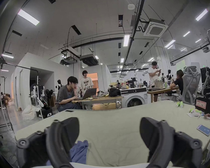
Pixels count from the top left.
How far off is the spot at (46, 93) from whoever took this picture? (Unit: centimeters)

around 366.5cm

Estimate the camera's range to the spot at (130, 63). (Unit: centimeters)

around 849.3cm

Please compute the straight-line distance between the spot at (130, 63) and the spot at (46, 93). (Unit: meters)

around 9.025m

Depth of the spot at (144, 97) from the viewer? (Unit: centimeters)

around 136.8cm

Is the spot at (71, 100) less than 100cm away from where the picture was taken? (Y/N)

N

